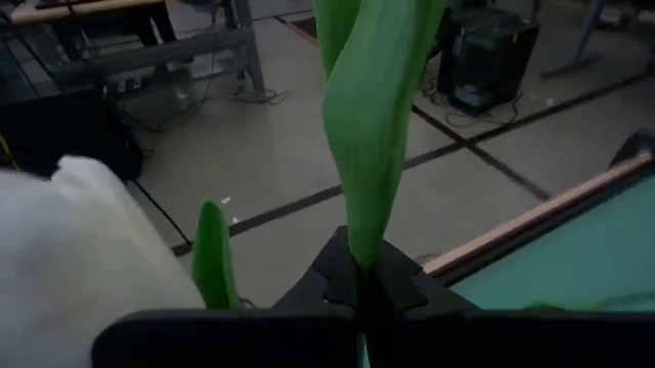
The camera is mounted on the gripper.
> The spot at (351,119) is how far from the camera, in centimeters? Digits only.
7.2
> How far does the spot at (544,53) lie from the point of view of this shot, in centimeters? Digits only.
312.1
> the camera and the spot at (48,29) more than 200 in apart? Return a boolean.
False
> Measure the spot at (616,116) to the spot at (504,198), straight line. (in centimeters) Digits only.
132.4
